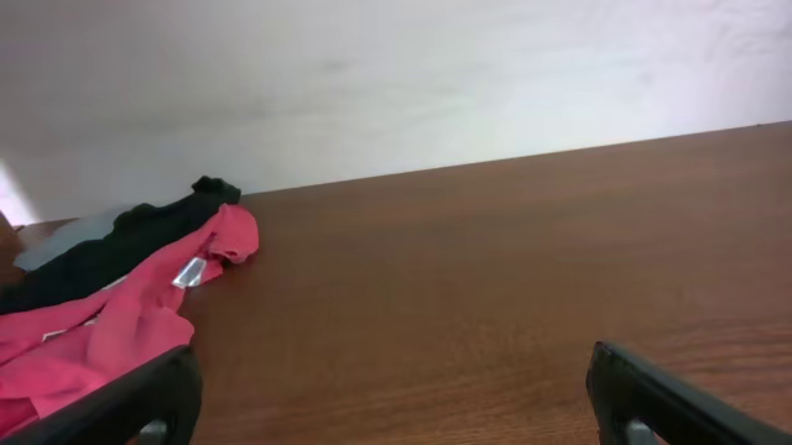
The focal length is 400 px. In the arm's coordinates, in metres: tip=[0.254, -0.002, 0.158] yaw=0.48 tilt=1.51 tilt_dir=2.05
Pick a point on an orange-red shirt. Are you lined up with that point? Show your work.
Orange-red shirt: at (113, 326)
Spot straight below the gripper: below the picture
Offset right in the picture ≈ -0.226 m
Offset up in the picture ≈ 0.154 m
Picture right, in the arm's axes = (cos(yaw), sin(yaw)) = (cos(0.48), sin(0.48)) = (0.887, 0.462)
Picture up, in the arm's axes = (-sin(yaw), cos(yaw)) = (-0.462, 0.887)
Move = offset right * picture right + offset up * picture up = -0.226 * (0.887, 0.462) + 0.154 * (-0.462, 0.887) = (-0.272, 0.032) m
New position = tip + move = (0.254, -0.002) + (-0.272, 0.032) = (-0.018, 0.030) m
Length of the move = sqrt((-0.272)^2 + 0.032^2) = 0.274 m
Lined up (within 0.02 m)? 0.274 >= 0.02, so no
